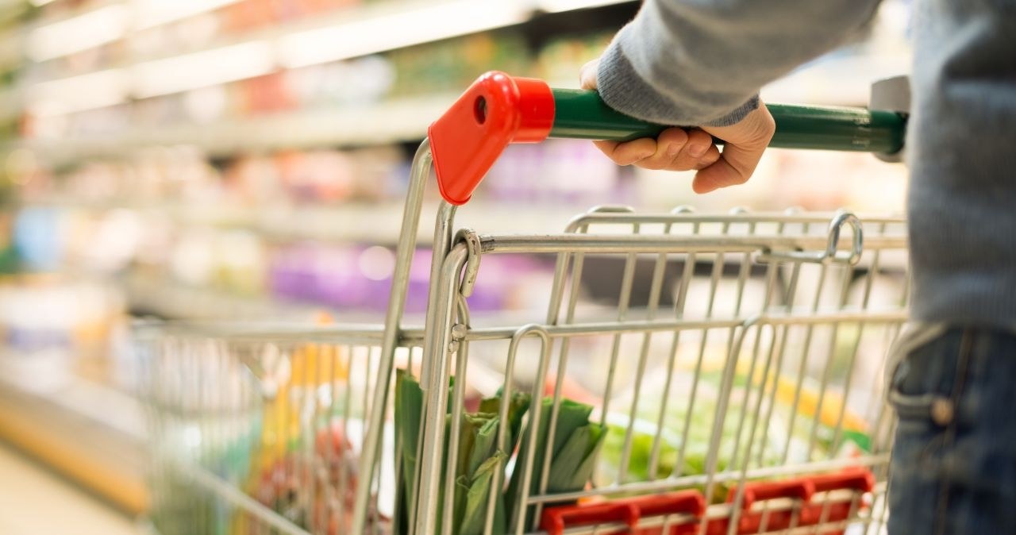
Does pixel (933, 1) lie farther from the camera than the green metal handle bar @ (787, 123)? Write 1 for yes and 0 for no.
0
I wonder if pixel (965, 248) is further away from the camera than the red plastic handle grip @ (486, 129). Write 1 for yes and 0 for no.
0
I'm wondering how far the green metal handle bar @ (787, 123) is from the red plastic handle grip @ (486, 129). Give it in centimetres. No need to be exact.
24 centimetres
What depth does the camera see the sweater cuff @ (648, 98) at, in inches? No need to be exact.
28 inches
